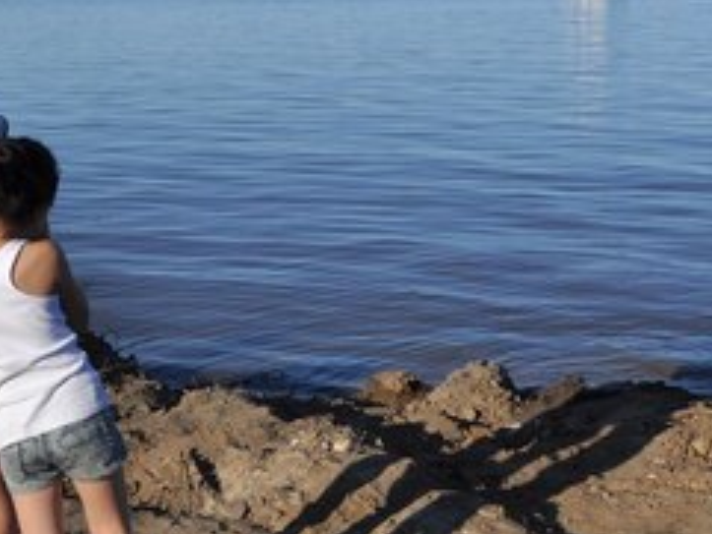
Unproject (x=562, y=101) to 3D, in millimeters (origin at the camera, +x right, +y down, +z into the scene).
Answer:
(3672, -2943, 24352)

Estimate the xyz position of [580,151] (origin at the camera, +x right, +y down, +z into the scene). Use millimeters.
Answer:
(2917, -1499, 17806)

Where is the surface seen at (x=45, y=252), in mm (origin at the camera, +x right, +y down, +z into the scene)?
(-750, -38, 3507)

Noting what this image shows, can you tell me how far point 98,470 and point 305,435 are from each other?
2031 millimetres

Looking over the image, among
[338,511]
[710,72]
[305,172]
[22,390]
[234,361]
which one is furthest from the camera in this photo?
[710,72]

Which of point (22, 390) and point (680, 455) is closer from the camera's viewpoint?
point (22, 390)

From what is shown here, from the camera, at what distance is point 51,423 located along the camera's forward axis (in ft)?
11.8

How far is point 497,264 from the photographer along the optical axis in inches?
448

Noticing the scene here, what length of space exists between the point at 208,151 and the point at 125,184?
2596 mm

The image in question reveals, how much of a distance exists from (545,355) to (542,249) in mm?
3099

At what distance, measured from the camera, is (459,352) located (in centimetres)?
899

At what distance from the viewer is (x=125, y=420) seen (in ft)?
20.2

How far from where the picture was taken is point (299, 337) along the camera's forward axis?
950 cm

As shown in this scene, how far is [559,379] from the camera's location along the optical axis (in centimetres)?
825

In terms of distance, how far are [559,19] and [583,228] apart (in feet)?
157

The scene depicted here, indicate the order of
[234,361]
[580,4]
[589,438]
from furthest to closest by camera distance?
[580,4] > [234,361] > [589,438]

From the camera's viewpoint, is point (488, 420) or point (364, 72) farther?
point (364, 72)

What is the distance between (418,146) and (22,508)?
1513cm

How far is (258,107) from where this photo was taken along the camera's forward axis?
77.7 ft

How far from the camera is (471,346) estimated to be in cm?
907

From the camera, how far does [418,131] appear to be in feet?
66.1

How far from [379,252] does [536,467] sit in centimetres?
630

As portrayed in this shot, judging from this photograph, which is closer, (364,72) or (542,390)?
(542,390)
